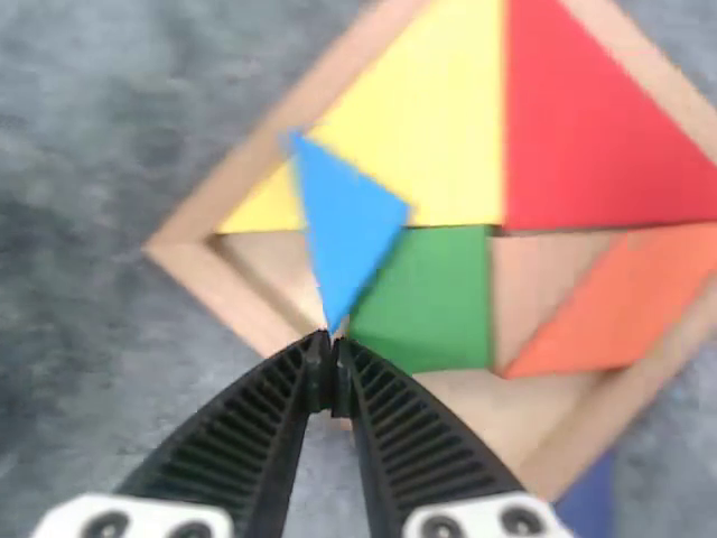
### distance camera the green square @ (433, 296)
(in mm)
128

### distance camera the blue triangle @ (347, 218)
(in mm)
124

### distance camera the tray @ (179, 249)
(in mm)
123

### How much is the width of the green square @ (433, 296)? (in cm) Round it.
3

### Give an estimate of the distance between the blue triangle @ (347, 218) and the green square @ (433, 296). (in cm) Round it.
3

